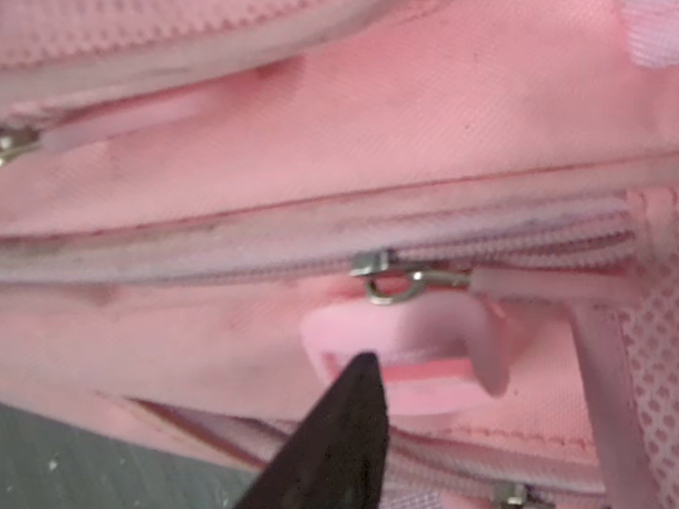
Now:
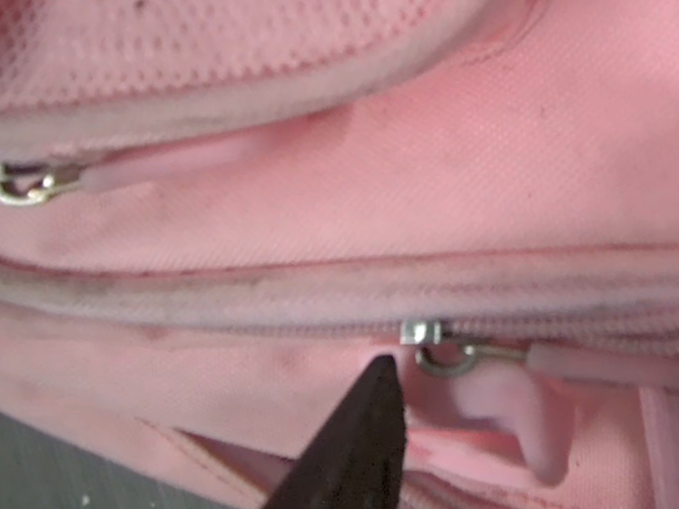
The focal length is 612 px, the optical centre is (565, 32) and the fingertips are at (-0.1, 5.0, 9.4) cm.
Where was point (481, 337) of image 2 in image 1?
[426, 261]
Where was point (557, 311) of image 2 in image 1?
[494, 230]
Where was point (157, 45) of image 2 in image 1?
[119, 7]
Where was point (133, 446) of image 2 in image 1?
[91, 413]
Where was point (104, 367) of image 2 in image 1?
[49, 339]
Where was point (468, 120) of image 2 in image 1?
[410, 68]
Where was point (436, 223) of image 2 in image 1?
[383, 159]
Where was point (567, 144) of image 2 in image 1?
[498, 82]
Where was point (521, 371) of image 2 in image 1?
[464, 296]
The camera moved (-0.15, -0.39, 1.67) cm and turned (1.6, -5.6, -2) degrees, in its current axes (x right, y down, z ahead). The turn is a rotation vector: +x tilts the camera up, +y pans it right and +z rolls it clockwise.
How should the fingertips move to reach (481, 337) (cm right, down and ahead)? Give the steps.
Same point in image 1: (426, 261)
Lens distortion: small
Corrected for the turn = (426, 261) rotated by (-1.6, 5.6, 2) degrees = (478, 272)
Parallax in y = 272 - 337 = -65 px
Pixels from centre = 272 - 32 = 240 px
Depth = (focal length × move down - pixels from centre × move ahead) / parallax = (612 × (-0.39) - 240 × 1.67) / (-65) = (-238.68 - 400.8) / (-65) = -639.48 / (-65) = 9.8 cm
Right of the camera ≈ -1.3 cm
Down from the camera ≈ 4.6 cm
Offset = (right, down, depth) - fingertips = (-1.3, 4.6, 9.8) - (-0.1, 5.0, 9.4) = (-1.2, -0.4, 0.4) cm
Between the fingers? maybe
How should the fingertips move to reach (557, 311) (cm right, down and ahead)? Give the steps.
Same point in image 1: (494, 230)
Lens distortion: small
Corrected for the turn = (494, 230) rotated by (-1.6, 5.6, 2) degrees = (547, 246)
Parallax in y = 246 - 311 = -65 px
Pixels from centre = 246 - 32 = 214 px
Depth = (focal length × move down - pixels from centre × move ahead) / parallax = (612 × (-0.39) - 214 × 1.67) / (-65) = (-238.68 - 357.38) / (-65) = -596.06 / (-65) = 9.2 cm
Right of the camera ≈ -0.1 cm
Down from the camera ≈ 3.9 cm
Offset = (right, down, depth) - fingertips = (-0.1, 3.9, 9.2) - (-0.1, 5.0, 9.4) = (0.0, -1.1, -0.2) cm
Between the fingers? maybe
